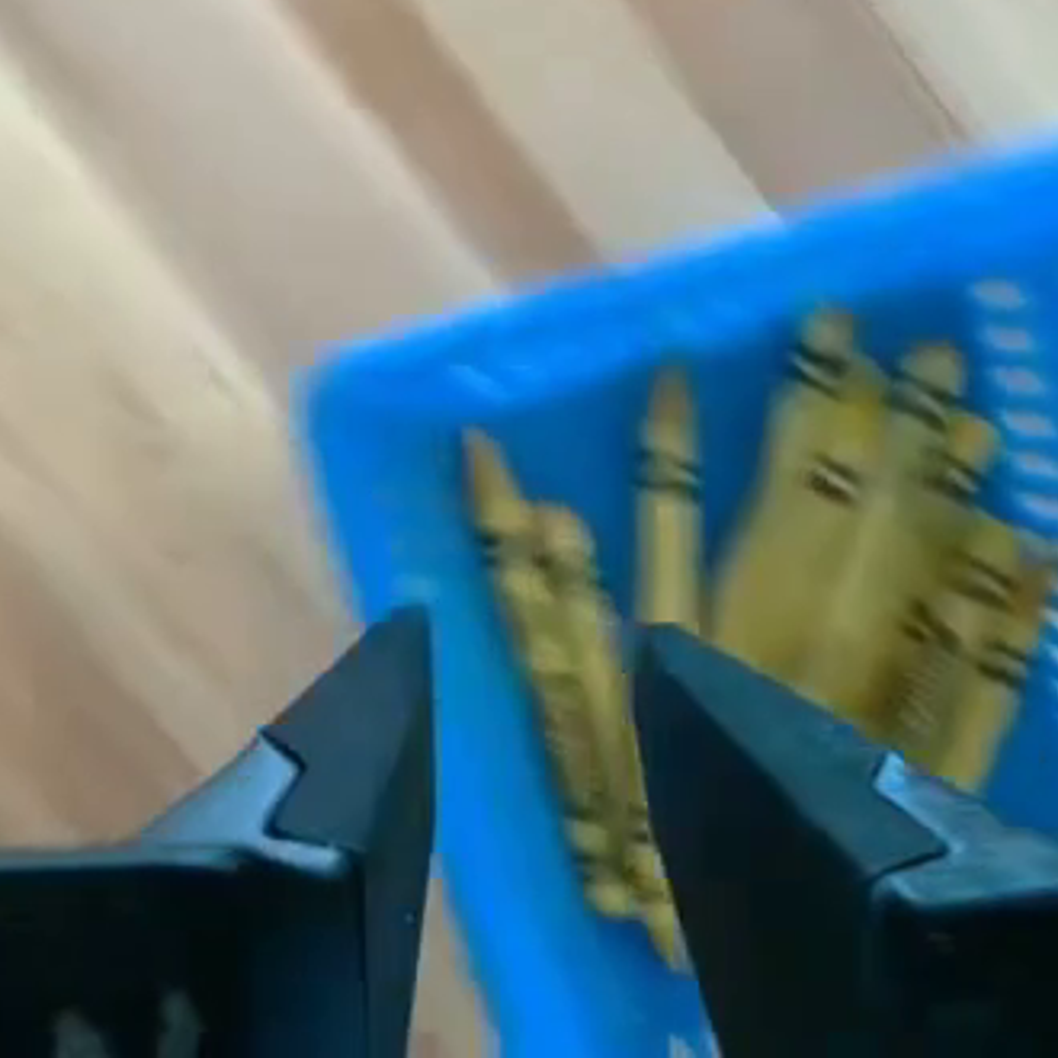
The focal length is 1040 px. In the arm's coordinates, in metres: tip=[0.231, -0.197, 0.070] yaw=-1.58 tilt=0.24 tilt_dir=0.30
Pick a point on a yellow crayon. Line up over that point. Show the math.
Yellow crayon: at (501, 514)
Going straight down, the gripper lands at: (554, 541)
Error right in the picture ≈ -0.008 m
Error up in the picture ≈ 0.005 m
Picture right, in the arm's axes = (cos(yaw), sin(yaw)) = (cos(-1.58), sin(-1.58)) = (-0.009, -1.000)
Picture up, in the arm's axes = (-sin(yaw), cos(yaw)) = (1.000, -0.009)
Move = error right × picture right + error up × picture up = -0.008 × (-0.009, -1.000) + 0.005 × (1.000, -0.009) = (0.005, 0.008) m
Goal = tip + move = (0.231, -0.197) + (0.005, 0.008) = (0.236, -0.189) m
Distance to move = √(0.005² + 0.008²) = 0.009 m
Already lined up (within 0.02 m)? 0.009 < 0.02, so yes
